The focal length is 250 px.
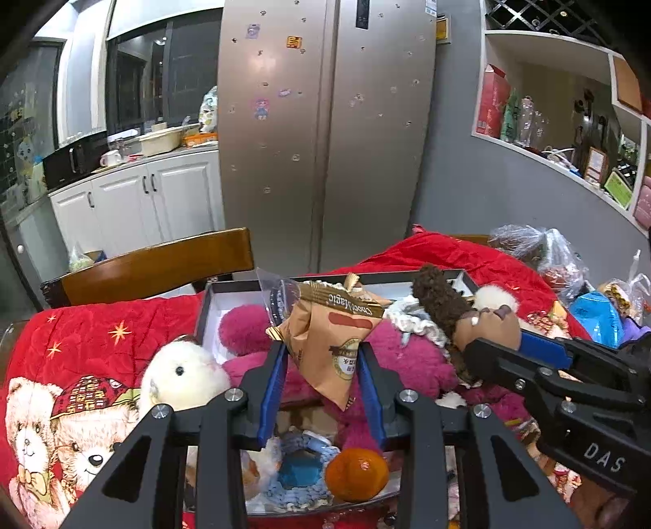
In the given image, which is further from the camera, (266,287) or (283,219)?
(283,219)

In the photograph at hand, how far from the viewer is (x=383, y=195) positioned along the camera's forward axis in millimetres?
1098

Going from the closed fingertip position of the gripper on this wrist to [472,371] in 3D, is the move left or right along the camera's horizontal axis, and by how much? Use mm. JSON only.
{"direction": "right", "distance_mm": 81}

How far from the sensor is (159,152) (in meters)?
1.094

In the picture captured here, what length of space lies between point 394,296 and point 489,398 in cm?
16.1

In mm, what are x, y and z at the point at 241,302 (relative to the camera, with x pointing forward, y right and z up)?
(256, -83, -23)

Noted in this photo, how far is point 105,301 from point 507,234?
90.0 cm

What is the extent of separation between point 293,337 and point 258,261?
1.123m

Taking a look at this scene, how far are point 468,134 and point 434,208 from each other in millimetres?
413

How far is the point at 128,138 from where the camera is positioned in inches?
43.20

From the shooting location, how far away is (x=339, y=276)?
265 millimetres

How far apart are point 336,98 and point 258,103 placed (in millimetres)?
296

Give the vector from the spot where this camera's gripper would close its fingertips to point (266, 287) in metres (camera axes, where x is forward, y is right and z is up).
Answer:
(0.022, -0.033, 0.031)

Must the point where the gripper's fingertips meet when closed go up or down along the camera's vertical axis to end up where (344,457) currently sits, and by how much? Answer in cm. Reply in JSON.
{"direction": "down", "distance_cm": 6.7}

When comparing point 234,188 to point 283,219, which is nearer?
point 234,188

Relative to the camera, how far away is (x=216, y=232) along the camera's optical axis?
37.9 cm

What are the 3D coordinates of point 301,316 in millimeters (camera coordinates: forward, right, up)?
(101, -8, -15)

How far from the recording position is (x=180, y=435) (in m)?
0.062

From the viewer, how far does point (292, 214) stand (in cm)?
106.7

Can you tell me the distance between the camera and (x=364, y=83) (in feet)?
2.462

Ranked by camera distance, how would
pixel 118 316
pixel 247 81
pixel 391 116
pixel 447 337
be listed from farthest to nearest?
pixel 391 116
pixel 247 81
pixel 118 316
pixel 447 337

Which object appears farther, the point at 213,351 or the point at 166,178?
the point at 166,178

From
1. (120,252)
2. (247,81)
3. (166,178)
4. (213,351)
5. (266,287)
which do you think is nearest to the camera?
(266,287)

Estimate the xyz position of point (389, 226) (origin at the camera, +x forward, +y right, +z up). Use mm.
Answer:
(1214, 355, 276)

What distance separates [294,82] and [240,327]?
0.926 m

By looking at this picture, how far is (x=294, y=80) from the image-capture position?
0.703 metres

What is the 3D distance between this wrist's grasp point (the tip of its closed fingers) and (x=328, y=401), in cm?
5.0
